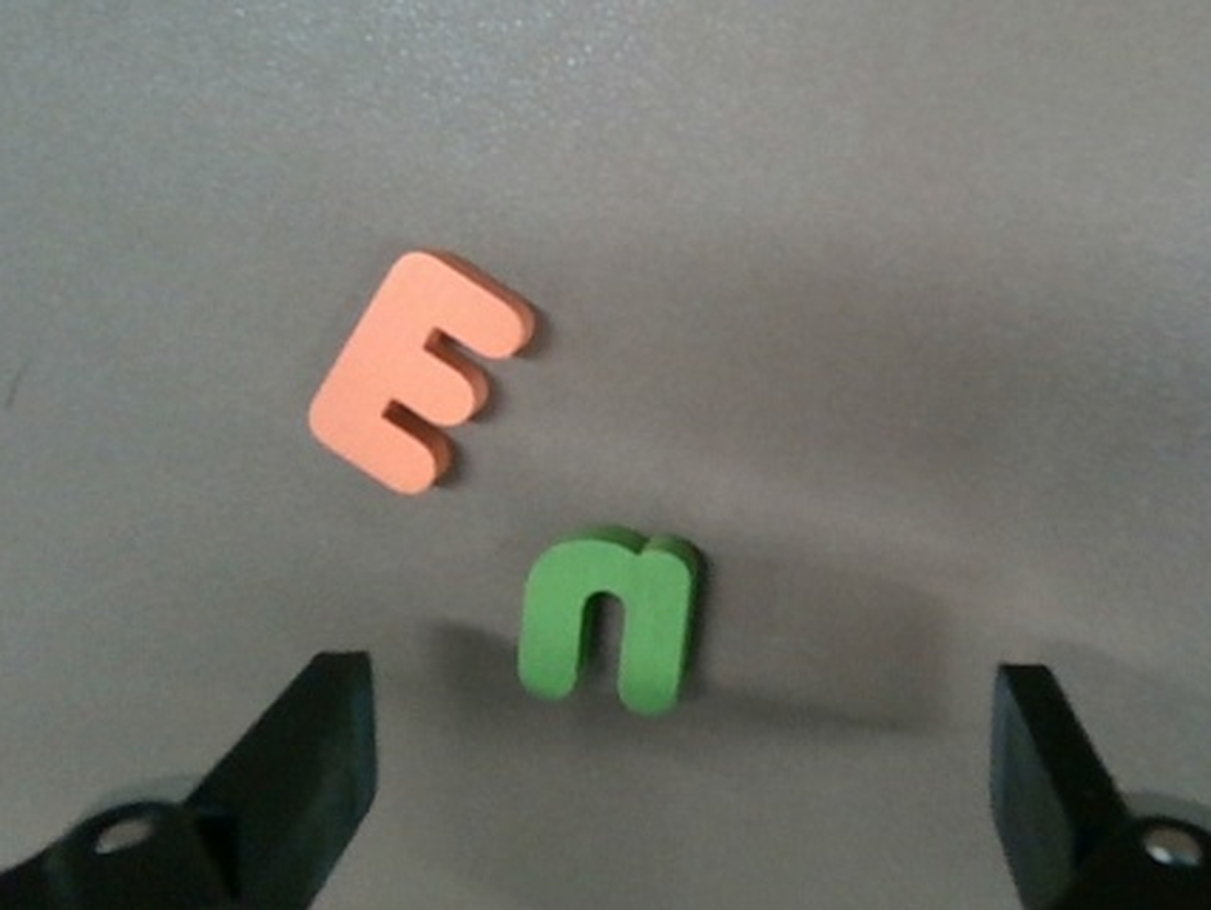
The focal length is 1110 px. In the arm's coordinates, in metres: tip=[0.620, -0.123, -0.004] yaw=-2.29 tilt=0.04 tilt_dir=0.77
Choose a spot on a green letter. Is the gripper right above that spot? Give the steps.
Green letter: pixel (658, 632)
Going straight down, the gripper lands at: (685, 715)
Gap right in the image ≈ -0.002 m
Gap up in the image ≈ 0.016 m
Image right, in the arm's axes = (cos(yaw), sin(yaw)) = (cos(-2.29), sin(-2.29)) = (-0.659, -0.752)
Image up, in the arm's axes = (-sin(yaw), cos(yaw)) = (0.752, -0.659)
Move = gap right * image right + gap up * image up = -0.002 * (-0.659, -0.752) + 0.016 * (0.752, -0.659) = (0.013, -0.009) m
Goal = tip + move = (0.620, -0.123) + (0.013, -0.009) = (0.633, -0.132) m
Length of the move = sqrt(0.013^2 + (-0.009)^2) = 0.016 m
Lined up (within 0.02 m)? 0.016 < 0.02, so yes
